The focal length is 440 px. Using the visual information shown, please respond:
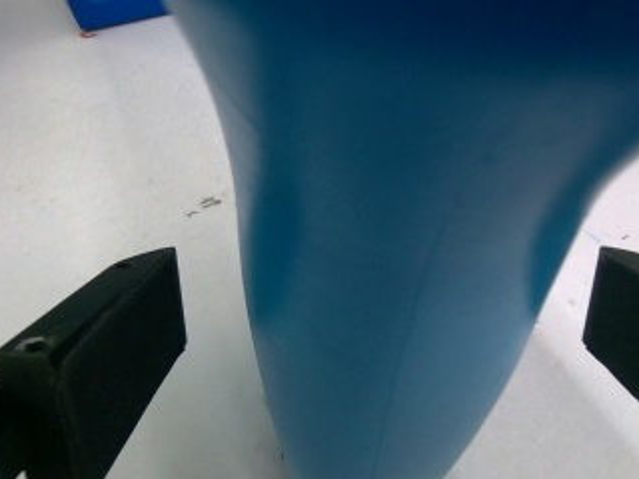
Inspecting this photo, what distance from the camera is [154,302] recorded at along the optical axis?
8.4cm

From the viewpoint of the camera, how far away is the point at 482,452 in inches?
5.23

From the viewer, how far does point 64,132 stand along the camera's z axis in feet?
0.78

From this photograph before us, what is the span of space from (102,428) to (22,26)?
0.34 m

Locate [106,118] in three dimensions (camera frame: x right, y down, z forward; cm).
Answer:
(-11.6, -6.6, 24.3)

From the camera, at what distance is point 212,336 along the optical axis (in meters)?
0.16

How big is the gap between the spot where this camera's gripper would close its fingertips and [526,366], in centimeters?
7.9

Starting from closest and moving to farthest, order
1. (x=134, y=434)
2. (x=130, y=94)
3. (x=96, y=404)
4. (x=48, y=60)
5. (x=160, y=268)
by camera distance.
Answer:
(x=96, y=404)
(x=160, y=268)
(x=134, y=434)
(x=130, y=94)
(x=48, y=60)

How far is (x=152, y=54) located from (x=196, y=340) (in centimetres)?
20.8

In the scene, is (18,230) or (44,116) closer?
(18,230)

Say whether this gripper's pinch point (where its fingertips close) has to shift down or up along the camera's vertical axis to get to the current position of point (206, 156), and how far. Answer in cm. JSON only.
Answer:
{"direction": "up", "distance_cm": 4.8}

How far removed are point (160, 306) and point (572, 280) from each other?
0.518 ft

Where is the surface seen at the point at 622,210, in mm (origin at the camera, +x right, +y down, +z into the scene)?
(142, -14, 194)

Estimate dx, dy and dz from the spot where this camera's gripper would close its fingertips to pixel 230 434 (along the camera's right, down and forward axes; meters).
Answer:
(-0.044, 0.056, 0.028)

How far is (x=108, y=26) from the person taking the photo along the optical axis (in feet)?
1.00

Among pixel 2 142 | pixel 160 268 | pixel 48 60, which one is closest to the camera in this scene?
pixel 160 268

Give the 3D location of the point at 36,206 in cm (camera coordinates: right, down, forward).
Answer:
(-12.8, -1.5, 20.3)

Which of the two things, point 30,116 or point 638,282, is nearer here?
point 638,282

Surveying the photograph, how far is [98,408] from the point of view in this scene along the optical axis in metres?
0.07

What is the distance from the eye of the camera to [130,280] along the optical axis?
0.08 meters

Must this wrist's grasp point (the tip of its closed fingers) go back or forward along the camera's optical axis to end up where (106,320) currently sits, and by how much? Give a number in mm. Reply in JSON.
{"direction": "back", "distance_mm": 42}

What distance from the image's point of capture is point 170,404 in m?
0.15

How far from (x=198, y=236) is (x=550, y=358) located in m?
0.15

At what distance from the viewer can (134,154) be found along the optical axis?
0.22 metres

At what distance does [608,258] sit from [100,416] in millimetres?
97

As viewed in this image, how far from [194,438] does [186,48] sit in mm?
244

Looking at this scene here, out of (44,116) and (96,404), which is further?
(44,116)
